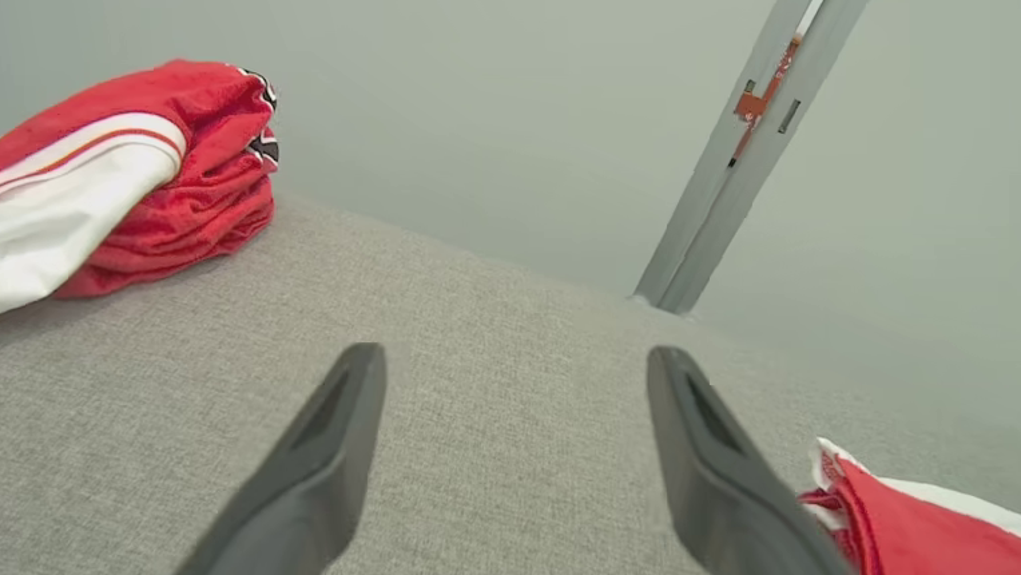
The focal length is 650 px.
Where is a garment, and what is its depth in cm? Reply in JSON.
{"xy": [118, 190], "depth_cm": 27.3}
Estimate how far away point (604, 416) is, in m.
0.321
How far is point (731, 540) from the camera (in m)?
0.075
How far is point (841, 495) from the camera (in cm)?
24.5
